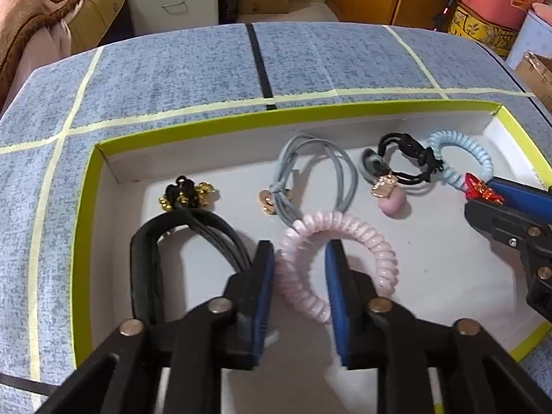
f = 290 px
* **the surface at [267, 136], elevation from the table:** 2cm
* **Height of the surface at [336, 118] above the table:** 2cm
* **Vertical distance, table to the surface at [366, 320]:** 5cm
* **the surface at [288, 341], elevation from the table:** 0cm
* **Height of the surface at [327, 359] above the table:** 0cm
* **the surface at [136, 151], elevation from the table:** 2cm
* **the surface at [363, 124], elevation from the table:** 2cm
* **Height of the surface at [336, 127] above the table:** 2cm
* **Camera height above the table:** 13cm
